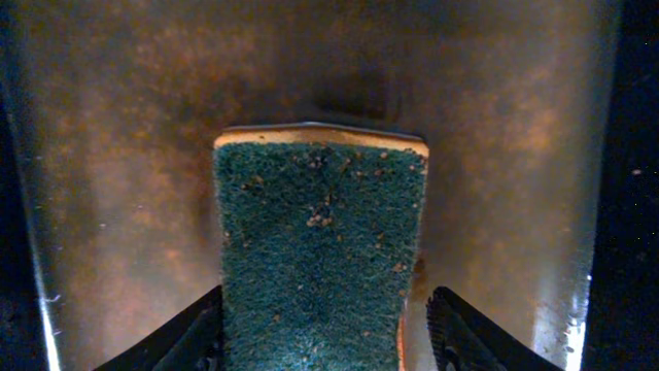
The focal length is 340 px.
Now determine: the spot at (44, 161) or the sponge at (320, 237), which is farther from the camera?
spot at (44, 161)

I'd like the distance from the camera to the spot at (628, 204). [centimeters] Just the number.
9.3

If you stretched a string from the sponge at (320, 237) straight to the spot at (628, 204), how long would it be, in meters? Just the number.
0.088

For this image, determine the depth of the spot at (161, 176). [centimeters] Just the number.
10.3

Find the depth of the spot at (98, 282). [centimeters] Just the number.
10.9

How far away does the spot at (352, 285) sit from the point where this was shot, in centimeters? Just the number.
7.7

